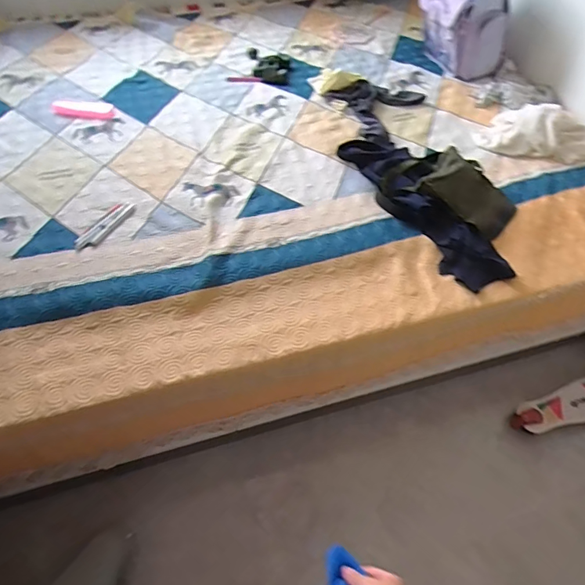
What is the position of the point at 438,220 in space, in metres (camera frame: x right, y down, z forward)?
(0.407, -0.201, 1.205)

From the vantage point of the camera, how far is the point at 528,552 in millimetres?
1102

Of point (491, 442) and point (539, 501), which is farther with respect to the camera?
point (491, 442)

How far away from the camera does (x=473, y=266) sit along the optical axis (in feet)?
3.615

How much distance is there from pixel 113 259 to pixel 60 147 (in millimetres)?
468

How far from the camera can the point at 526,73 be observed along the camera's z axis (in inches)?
66.96

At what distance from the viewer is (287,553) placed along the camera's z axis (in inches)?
44.43

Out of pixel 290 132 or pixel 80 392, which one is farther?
pixel 290 132

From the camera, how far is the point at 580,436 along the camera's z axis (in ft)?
4.317

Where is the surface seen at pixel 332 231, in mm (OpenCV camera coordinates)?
(108, -167, 1179)

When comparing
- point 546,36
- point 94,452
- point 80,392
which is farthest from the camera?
point 546,36

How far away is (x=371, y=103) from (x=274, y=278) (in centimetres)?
84.6

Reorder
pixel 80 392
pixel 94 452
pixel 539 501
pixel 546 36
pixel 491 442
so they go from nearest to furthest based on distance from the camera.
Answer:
pixel 80 392
pixel 94 452
pixel 539 501
pixel 491 442
pixel 546 36

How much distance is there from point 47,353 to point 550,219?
1355mm

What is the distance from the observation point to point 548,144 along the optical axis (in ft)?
4.459

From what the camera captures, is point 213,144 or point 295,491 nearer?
point 295,491

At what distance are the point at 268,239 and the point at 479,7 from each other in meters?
1.125

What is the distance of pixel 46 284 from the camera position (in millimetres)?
1012

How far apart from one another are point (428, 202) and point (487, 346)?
1.452 feet

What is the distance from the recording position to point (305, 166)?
4.328 feet

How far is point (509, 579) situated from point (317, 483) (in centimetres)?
52.7

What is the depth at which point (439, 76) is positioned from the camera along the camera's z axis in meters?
1.666

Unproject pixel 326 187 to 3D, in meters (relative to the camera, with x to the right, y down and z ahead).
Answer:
(0.100, -0.310, 1.273)
